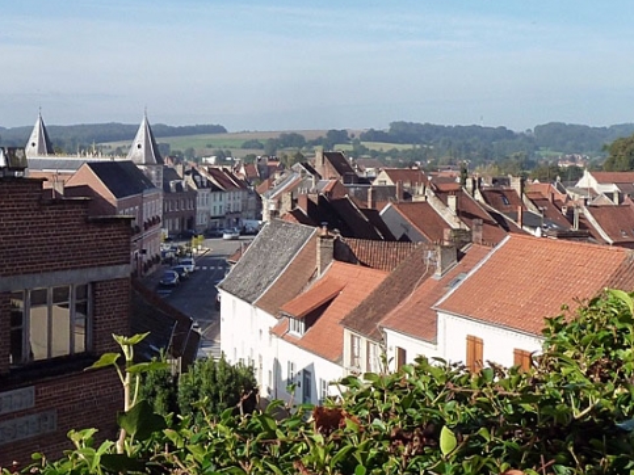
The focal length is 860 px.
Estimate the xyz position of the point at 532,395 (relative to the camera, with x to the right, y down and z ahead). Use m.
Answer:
(0.84, 0.62, 3.39)

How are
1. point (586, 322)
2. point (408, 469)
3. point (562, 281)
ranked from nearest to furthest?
point (408, 469) → point (586, 322) → point (562, 281)

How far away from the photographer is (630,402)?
11.2ft

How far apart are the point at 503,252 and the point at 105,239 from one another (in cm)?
1068

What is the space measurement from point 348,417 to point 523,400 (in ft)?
2.22

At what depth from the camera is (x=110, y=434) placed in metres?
15.3

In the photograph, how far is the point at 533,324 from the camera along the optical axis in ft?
61.3

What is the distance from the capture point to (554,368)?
431 cm

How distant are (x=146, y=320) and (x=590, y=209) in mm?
46445

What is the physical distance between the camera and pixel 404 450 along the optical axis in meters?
3.01

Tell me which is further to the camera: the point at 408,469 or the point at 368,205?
the point at 368,205

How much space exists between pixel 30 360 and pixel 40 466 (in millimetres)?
11487

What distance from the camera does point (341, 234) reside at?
41.4 meters

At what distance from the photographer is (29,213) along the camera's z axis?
1392 centimetres

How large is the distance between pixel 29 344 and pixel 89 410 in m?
1.66

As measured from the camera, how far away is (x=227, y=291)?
3778cm

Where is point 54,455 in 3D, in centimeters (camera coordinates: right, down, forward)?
(-414, 344, 1389)

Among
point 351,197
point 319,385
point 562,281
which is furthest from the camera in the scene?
point 351,197

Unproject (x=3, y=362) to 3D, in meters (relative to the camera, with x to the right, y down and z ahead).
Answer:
(-4.88, 1.94, 13.62)

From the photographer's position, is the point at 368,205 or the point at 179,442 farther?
the point at 368,205

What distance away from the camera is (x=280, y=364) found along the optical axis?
30850mm

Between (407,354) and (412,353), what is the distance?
0.40m
